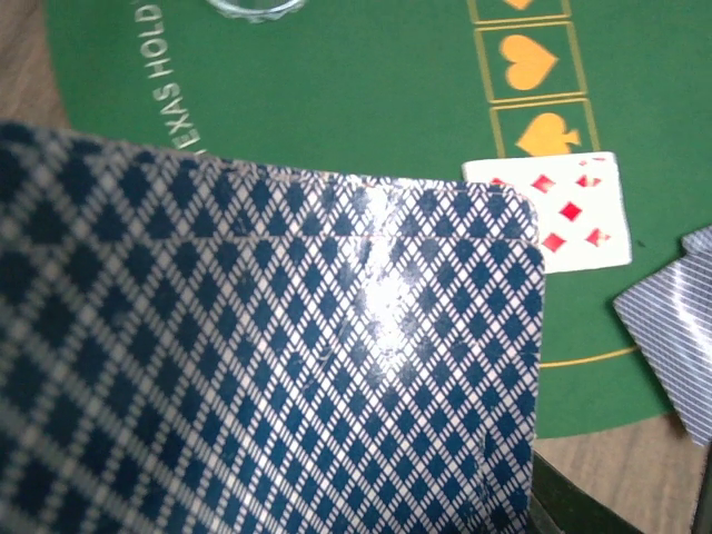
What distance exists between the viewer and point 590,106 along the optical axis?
0.237m

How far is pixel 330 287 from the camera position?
0.167 feet

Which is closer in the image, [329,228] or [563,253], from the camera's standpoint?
[329,228]

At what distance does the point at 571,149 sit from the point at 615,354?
0.111m

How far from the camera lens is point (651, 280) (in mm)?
227

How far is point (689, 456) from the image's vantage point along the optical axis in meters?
0.225

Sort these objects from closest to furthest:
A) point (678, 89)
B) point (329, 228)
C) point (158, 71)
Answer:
point (329, 228)
point (158, 71)
point (678, 89)

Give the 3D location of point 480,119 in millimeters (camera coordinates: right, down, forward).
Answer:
(63, -80, 230)

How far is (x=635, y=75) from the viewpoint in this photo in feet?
0.795

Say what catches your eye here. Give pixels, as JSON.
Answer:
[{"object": "clear token", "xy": [254, 6]}]

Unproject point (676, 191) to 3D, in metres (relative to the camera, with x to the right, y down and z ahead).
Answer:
(0.174, -0.043, 0.237)

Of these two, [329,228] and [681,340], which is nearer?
[329,228]

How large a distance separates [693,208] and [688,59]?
0.087 metres

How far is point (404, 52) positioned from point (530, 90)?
0.233 feet

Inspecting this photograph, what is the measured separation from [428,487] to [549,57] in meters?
0.252

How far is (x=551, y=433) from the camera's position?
21.7 cm

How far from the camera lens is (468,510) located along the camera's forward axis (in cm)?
5.5

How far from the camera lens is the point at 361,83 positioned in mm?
225
